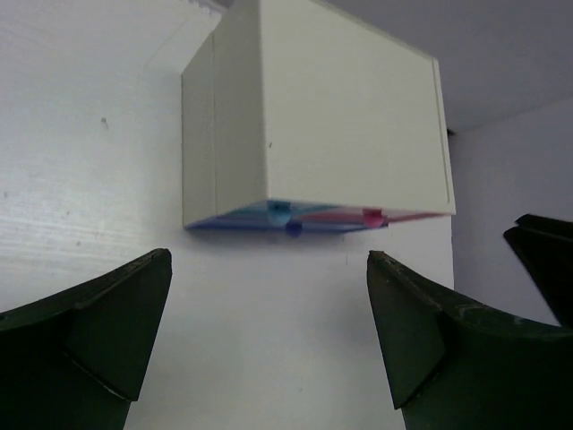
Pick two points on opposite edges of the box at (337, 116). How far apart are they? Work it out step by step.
Real size ≈ 27.4 cm
Endpoints: (182, 116), (444, 116)
Apparent size = 444 − 182 = 262 px
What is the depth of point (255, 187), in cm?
24.2
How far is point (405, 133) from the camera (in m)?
0.33
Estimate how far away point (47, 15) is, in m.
0.31
